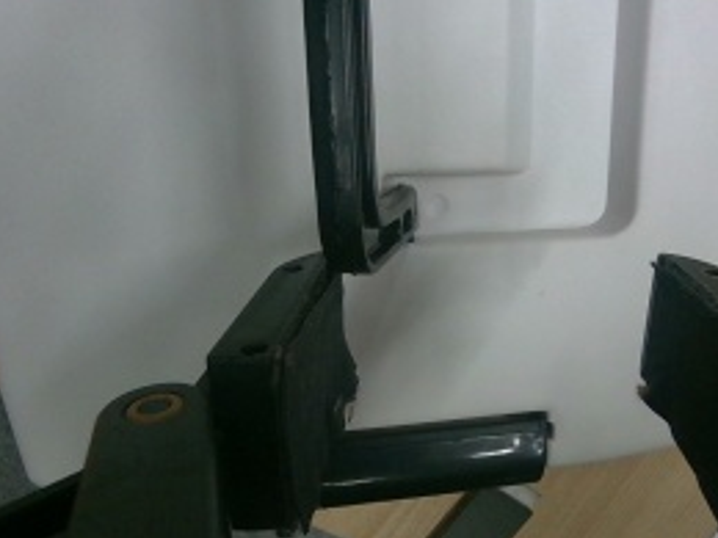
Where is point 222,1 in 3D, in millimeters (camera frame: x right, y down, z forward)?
(-27, -53, 125)

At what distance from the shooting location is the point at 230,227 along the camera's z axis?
13.4 cm

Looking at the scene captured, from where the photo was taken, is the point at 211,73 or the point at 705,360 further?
the point at 211,73

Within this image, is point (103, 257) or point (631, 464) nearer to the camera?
point (103, 257)

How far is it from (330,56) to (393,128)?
0.208ft

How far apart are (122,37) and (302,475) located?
0.307 ft

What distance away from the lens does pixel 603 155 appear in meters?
0.135

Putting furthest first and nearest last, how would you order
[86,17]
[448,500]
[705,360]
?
1. [448,500]
2. [86,17]
3. [705,360]

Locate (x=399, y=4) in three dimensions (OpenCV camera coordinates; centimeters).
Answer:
(0.9, -5.6, 12.7)

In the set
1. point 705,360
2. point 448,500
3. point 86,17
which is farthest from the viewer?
point 448,500

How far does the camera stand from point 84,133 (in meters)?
0.128

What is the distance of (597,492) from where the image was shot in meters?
0.178

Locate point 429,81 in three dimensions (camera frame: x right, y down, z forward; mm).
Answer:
(16, -41, 130)

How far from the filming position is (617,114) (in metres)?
0.132

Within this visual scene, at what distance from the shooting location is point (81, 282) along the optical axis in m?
0.135

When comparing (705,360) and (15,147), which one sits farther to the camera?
(15,147)

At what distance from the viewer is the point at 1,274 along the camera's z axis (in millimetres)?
133

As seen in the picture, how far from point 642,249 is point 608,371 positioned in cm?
3.1

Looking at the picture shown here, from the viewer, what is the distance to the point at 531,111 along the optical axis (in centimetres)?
13.2

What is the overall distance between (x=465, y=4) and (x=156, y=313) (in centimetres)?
9.4

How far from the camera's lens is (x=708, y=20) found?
124mm

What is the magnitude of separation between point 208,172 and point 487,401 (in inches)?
3.23

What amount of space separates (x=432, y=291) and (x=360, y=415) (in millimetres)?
34
